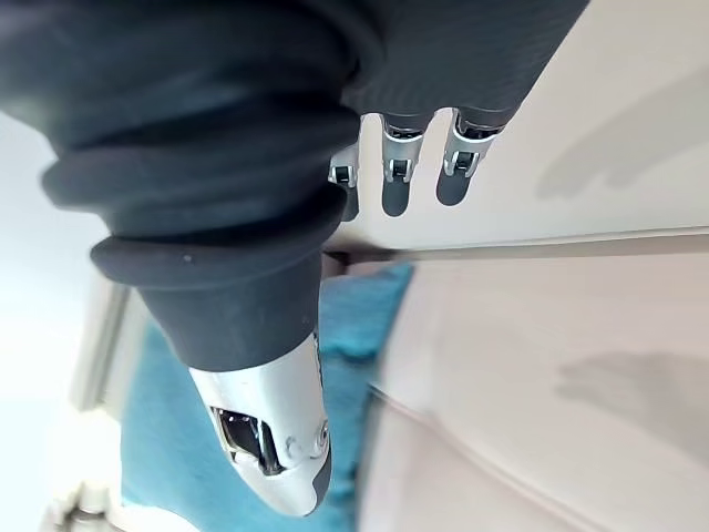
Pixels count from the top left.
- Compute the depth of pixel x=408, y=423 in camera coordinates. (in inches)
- 14.1 in
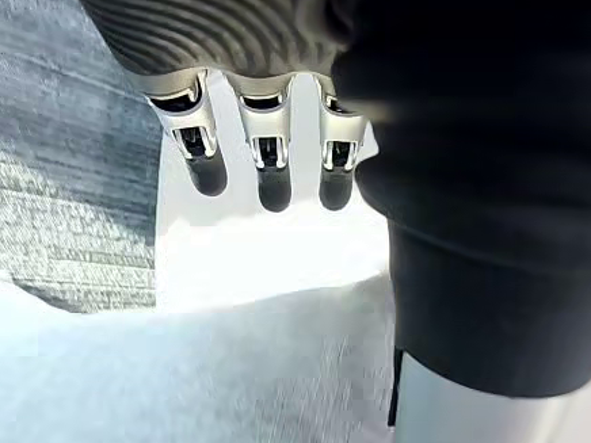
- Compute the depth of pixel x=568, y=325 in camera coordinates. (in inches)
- 2.0 in
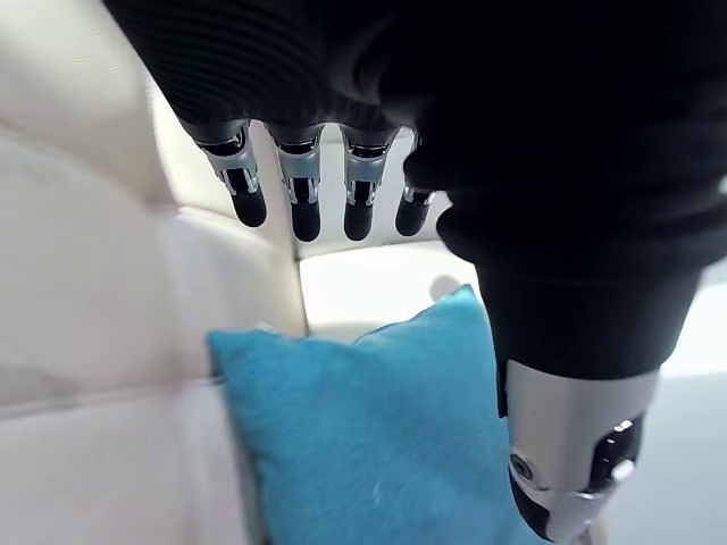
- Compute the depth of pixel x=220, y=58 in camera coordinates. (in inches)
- 2.5 in
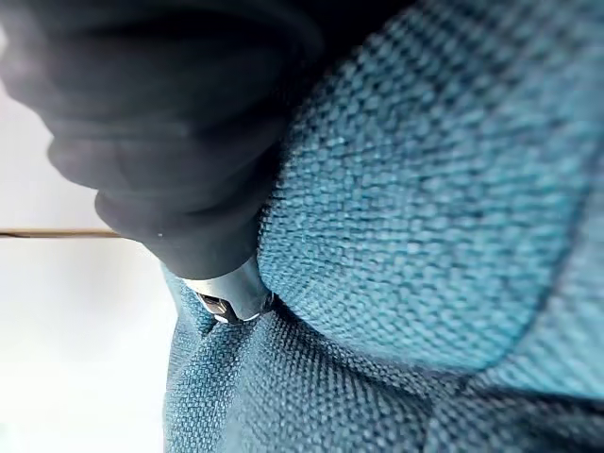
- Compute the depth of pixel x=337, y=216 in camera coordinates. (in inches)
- 1.6 in
